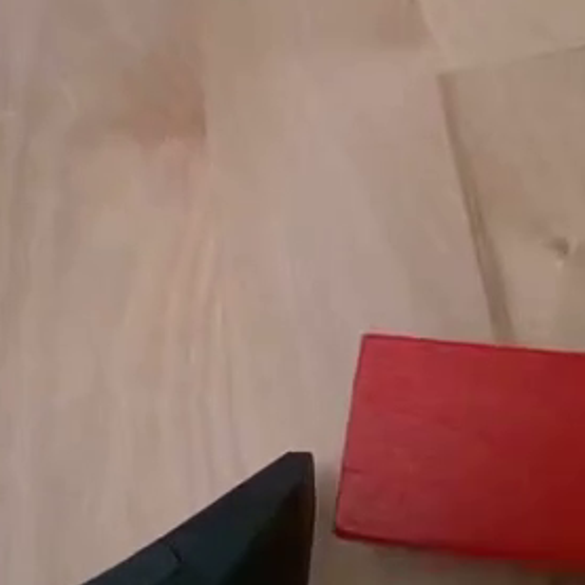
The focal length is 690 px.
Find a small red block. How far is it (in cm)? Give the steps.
Pixel: (482, 476)
Edge pixels: (477, 553), (499, 347)
Size in pixels = sqrt((499 - 477)^2 + (553 - 347)^2) = 207 px
Physical size: about 2.8 cm
Distance from the camera = focal length * physical size / size in pixels = 690 * 2.8 / 207 = 9.3 cm
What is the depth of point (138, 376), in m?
0.121
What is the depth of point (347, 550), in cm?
11.1
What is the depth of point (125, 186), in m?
0.133
